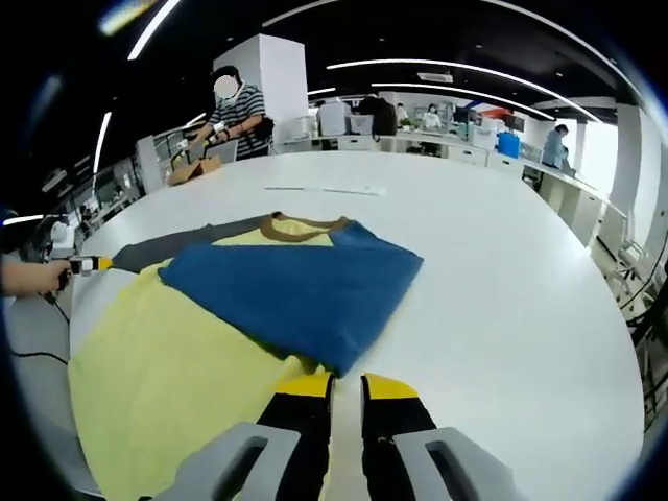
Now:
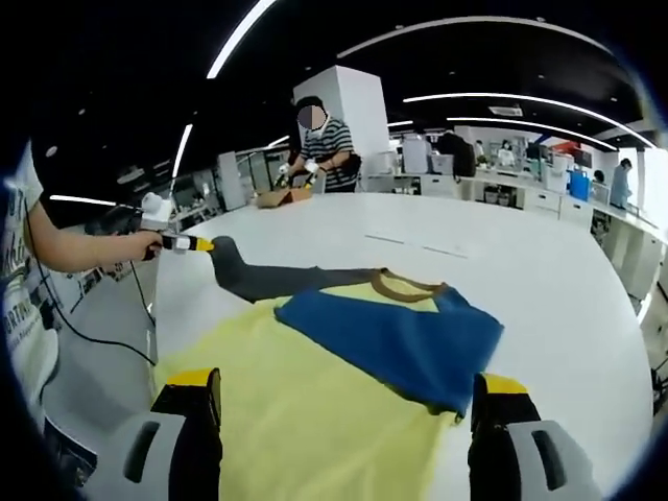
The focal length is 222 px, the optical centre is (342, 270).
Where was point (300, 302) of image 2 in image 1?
[183, 257]
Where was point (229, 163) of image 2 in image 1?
[147, 148]
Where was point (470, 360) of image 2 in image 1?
[372, 297]
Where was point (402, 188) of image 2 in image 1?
[318, 150]
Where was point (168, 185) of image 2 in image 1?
[90, 183]
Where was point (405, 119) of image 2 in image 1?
[327, 86]
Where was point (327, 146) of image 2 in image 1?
[239, 113]
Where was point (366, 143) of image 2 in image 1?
[283, 110]
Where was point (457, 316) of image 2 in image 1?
[356, 249]
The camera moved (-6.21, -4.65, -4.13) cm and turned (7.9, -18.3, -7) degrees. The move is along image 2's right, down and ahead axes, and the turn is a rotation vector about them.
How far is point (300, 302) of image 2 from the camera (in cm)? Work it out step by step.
Match in image 1: (183, 257)
Lens distortion: too large to triangulate
Estimated depth ~ 34.4 cm
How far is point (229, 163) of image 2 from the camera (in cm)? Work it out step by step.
Match in image 1: (147, 148)
Lens distortion: too large to triangulate
Estimated depth ~ 457.1 cm
